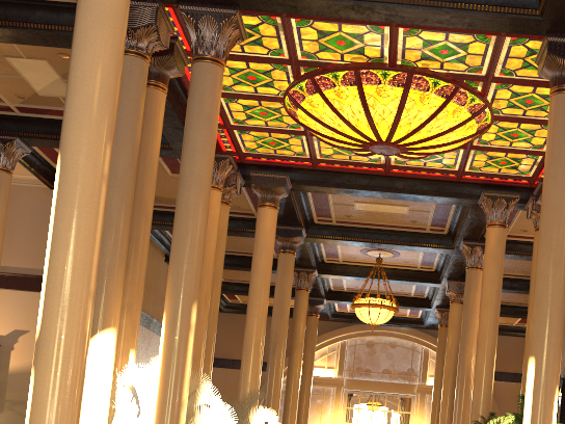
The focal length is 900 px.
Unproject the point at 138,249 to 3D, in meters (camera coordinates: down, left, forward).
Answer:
(0.46, 1.65, 10.86)

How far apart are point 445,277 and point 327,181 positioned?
7307mm

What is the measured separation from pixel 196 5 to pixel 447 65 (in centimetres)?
325

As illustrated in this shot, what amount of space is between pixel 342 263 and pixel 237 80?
11.0 meters

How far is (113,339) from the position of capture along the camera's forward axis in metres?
9.84

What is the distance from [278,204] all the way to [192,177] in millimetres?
5943

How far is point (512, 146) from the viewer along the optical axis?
14.1m

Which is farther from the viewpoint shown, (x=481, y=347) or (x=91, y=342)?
(x=481, y=347)

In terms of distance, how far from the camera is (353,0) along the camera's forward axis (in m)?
9.97

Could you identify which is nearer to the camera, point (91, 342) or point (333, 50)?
point (91, 342)

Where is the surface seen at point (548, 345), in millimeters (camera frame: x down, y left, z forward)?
(1362, -2808, 9229)

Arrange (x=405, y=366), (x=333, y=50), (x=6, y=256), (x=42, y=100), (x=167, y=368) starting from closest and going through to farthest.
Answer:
(x=167, y=368)
(x=333, y=50)
(x=42, y=100)
(x=6, y=256)
(x=405, y=366)

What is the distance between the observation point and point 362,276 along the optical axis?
77.0 ft

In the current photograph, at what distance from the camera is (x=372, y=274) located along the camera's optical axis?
23427 mm

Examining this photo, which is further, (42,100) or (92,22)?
(42,100)

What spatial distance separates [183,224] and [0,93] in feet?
19.5

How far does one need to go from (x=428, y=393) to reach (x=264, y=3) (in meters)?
22.4

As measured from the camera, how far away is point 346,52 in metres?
11.8

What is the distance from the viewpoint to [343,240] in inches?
782

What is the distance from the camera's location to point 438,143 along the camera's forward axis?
1304 centimetres

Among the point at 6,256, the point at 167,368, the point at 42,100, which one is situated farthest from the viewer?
the point at 6,256

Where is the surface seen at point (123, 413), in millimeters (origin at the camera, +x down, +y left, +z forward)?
(2194, 1738, 9966)

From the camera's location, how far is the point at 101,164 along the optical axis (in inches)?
261
